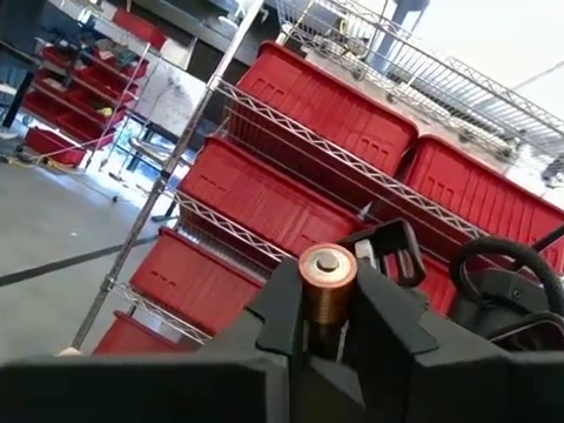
Out of point x=75, y=252 and point x=192, y=293, closest to the camera is point x=192, y=293.
From the lens, point x=503, y=202 is about 1.11 m away.
The camera's distance to point x=239, y=326 comes out to 0.07 m.
Point x=536, y=166 is at a depth of 1.44 m.
The distance from the camera to point x=509, y=159 is 1.44 m.
From the viewpoint of this photo, point x=166, y=310 is 1.33 m away.
